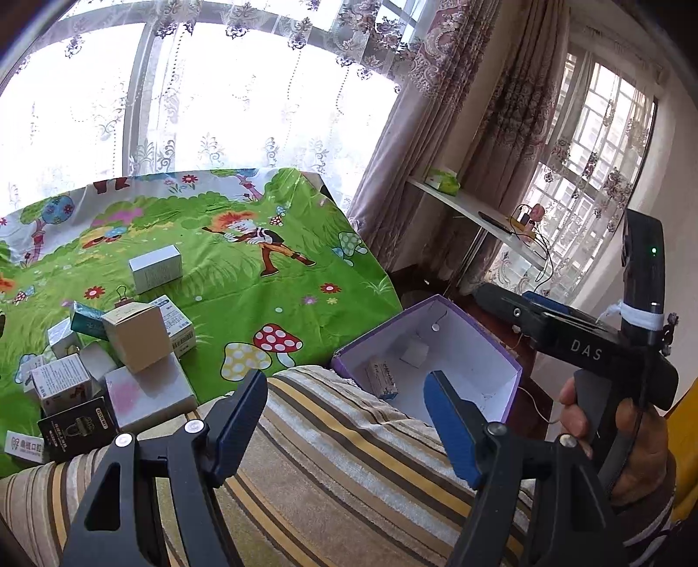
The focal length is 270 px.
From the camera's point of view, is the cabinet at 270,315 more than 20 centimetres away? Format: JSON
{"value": null}
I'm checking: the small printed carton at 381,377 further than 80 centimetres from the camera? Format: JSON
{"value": false}
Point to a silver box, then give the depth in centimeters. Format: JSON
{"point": [156, 268], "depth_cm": 32}
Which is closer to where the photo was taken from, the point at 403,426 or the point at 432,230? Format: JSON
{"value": "point at 403,426"}
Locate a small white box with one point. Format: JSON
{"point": [415, 351]}
